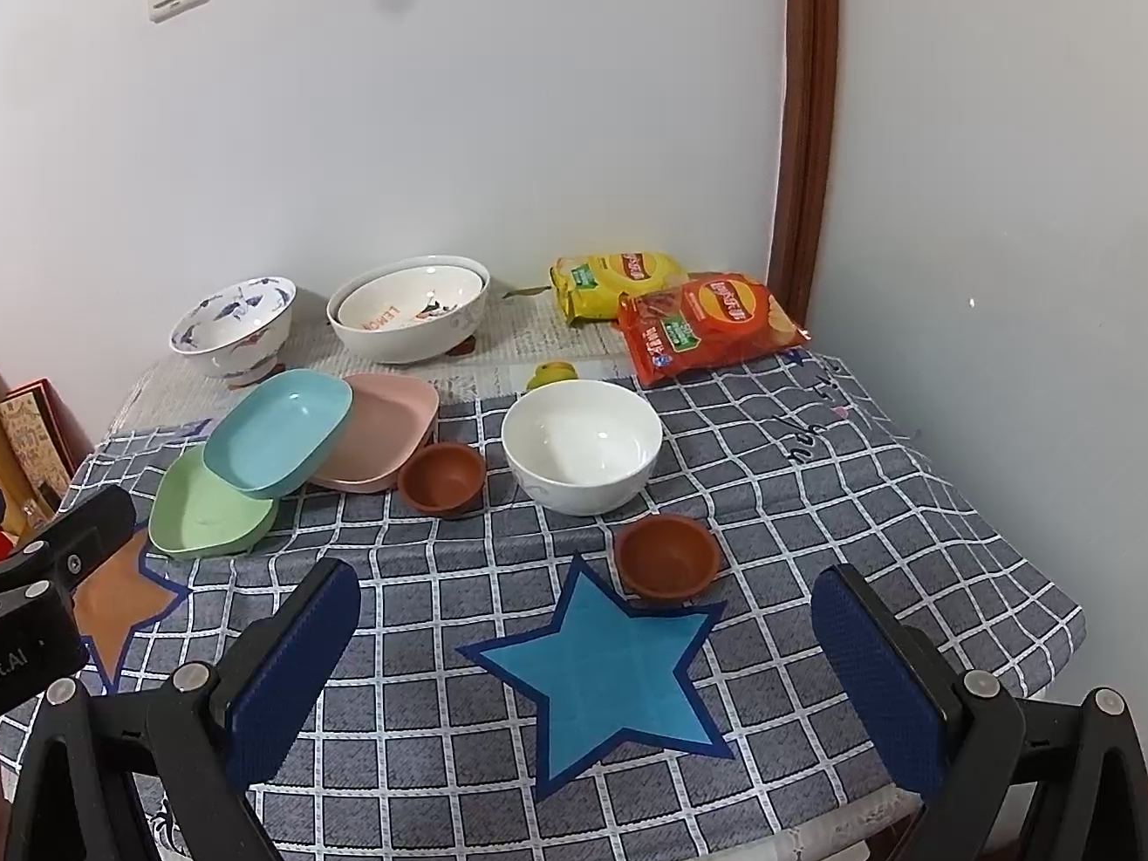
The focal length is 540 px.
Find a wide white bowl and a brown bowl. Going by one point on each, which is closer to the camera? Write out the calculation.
Wide white bowl: at (223, 355), depth ≈ 50.2 cm
Brown bowl: at (664, 556), depth ≈ 36.8 cm
Depths: 36.8 < 50.2
Answer: brown bowl
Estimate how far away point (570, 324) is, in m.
0.647
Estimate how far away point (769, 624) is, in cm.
32.9
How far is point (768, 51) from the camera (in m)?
0.589
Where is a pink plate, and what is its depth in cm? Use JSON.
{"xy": [392, 410], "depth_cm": 50.8}
